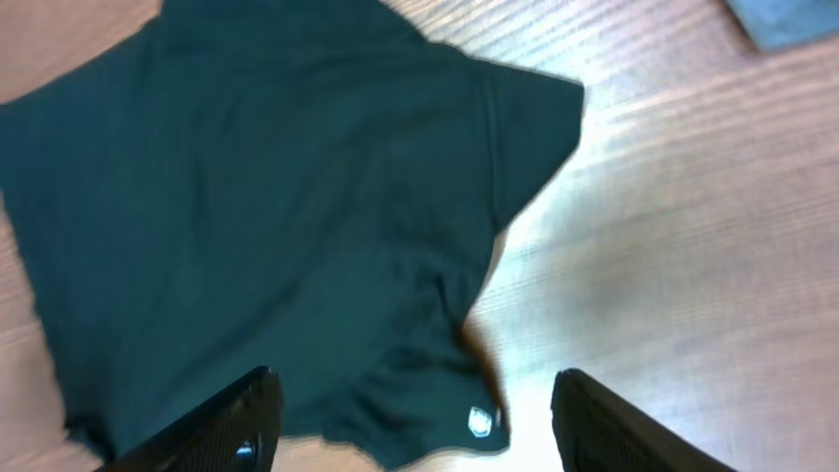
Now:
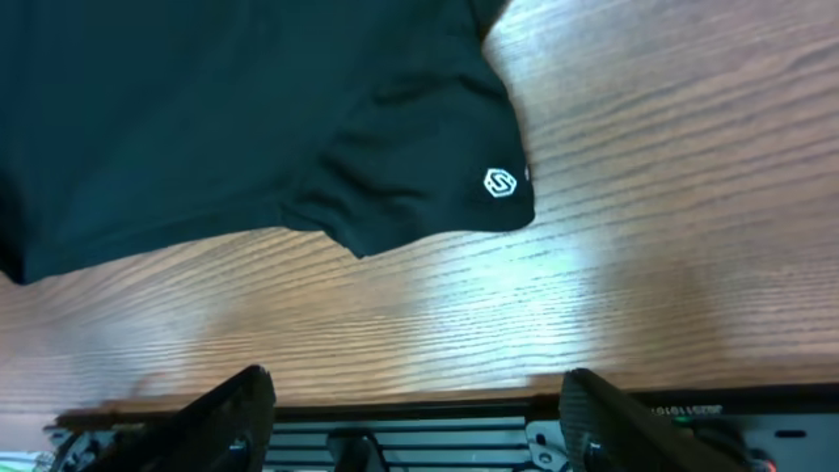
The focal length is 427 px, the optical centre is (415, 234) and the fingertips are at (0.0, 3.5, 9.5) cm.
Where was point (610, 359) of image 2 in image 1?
out of view
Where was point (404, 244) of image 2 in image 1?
[416, 460]
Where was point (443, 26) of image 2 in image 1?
[430, 327]
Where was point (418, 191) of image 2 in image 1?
[423, 421]
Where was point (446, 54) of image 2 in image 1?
[434, 345]
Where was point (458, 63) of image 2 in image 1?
[443, 353]
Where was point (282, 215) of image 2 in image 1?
[324, 432]
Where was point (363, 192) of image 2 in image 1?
[382, 423]
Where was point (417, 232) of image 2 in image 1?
[424, 451]
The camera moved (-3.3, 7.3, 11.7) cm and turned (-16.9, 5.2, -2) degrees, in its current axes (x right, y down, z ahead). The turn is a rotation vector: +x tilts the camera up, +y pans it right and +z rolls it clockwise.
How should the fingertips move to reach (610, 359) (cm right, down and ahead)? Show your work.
In image 1: out of view, so can't triangulate
Depth by eye ≈ 29.4 cm
Right of the camera = (x - centre x) × depth / focal length = (610 - 415) × 29.4 / 427 = 13.4 cm
Down from the camera = (y - centre y) × depth / focal length = (359 - 234) × 29.4 / 427 = 8.6 cm
From the fingertips = (right, down, depth) - fingertips = (13.4, 8.6, 29.4) - (0.0, 3.5, 9.5) = (13.4, 5.1, 19.9) cm
Between the fingers? no
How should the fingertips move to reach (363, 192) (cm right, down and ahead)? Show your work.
In image 1: (382, 423)
Lens distortion: small
With the camera's turn undone = (382, 423) rotated by (16.9, -5.2, 2) degrees = (343, 286)
Shift in y = 286 - 192 = 94 px
Pixels from centre = 286 - 234 = 52 px
Depth = (focal length × move down - pixels from centre × move ahead) / shift = (427 × 7.3 - 52 × 11.7) / 94 = (3117.1 - 608.4) / 94 = 2508.7 / 94 = 26.7 cm
Right of the camera = (x - centre x) × depth / focal length = (363 - 415) × 26.7 / 427 = -3.3 cm
Down from the camera = (y - centre y) × depth / focal length = (192 - 234) × 26.7 / 427 = -2.6 cm
From the fingertips = (right, down, depth) - fingertips = (-3.3, -2.6, 26.7) - (0.0, 3.5, 9.5) = (-3.3, -6.1, 17.2) cm
Between the fingers? no
